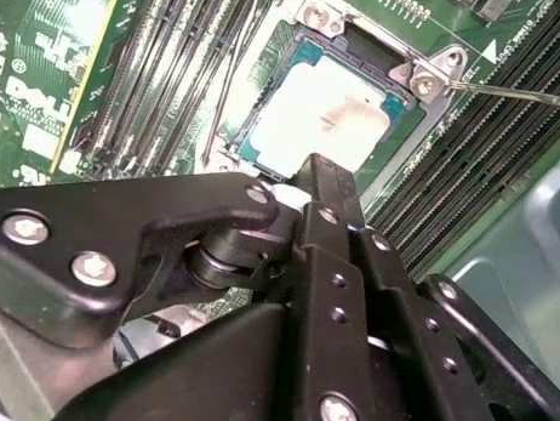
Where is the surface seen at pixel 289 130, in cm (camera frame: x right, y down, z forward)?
(0.4, -3.1, 18.5)

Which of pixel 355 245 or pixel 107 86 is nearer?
pixel 355 245

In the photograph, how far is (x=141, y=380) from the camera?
64mm

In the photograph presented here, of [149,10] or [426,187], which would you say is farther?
[426,187]

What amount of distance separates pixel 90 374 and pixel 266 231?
0.06 metres

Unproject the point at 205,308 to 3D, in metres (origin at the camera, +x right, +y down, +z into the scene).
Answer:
(-0.039, 0.052, 0.252)

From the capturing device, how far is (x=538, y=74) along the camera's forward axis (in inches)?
6.71

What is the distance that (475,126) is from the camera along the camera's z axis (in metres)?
0.18

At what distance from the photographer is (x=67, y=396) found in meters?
0.07

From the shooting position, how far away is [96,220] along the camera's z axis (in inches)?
3.26

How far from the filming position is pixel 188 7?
16.8 centimetres

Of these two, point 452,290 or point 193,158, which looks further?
point 193,158

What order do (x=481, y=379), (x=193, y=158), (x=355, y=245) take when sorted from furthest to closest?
(x=193, y=158) → (x=355, y=245) → (x=481, y=379)

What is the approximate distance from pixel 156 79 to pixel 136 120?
19 millimetres

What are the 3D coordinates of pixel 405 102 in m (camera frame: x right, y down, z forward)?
(0.047, -0.040, 0.180)

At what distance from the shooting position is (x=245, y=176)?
121 mm

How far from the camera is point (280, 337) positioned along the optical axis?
0.08m

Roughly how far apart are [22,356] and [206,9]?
136 millimetres

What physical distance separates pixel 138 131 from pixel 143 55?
31 mm

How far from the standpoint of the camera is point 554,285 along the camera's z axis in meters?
0.17

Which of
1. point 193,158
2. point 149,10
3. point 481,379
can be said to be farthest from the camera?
point 193,158

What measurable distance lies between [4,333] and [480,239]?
0.19m

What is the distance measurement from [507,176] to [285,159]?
0.09 metres
